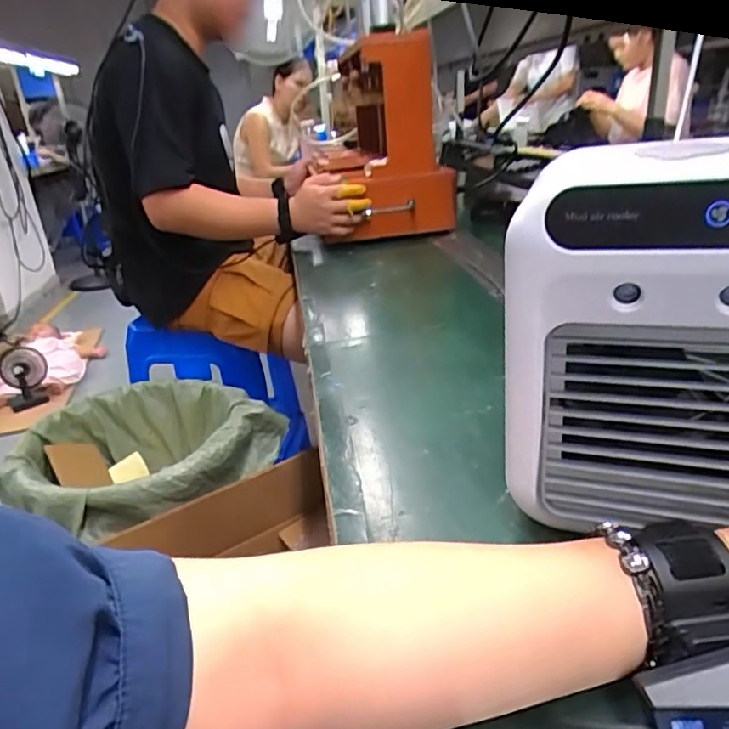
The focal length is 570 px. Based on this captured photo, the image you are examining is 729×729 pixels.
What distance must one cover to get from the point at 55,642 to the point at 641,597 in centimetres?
22.5

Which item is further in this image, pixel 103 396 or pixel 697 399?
pixel 103 396

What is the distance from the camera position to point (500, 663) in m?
0.22

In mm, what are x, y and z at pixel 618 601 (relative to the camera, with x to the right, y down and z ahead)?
(109, 101, 242)

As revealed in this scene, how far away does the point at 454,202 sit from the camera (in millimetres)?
1158

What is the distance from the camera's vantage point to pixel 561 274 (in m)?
0.27

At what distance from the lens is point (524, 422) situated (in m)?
0.33

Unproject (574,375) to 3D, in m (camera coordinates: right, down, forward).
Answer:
(0.114, 0.006, 0.307)

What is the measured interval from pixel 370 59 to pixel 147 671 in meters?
1.08

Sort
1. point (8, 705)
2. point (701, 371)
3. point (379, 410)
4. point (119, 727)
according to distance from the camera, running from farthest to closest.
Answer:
point (379, 410) → point (701, 371) → point (119, 727) → point (8, 705)

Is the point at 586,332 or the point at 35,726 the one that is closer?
the point at 35,726

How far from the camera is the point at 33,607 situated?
0.15 meters

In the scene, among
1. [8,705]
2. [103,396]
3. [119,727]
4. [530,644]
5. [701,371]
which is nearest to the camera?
[8,705]

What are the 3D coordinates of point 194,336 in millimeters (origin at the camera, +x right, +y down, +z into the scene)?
(-396, -67, 1323)

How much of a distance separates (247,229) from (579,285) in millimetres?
960

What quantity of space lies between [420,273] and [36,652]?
0.82 metres

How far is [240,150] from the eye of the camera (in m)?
2.69

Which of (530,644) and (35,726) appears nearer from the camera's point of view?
(35,726)

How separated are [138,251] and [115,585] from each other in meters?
1.19

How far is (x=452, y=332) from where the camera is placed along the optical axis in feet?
2.21

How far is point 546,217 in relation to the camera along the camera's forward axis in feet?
0.89

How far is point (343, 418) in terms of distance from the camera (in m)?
0.52

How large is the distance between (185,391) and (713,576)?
123.5 centimetres
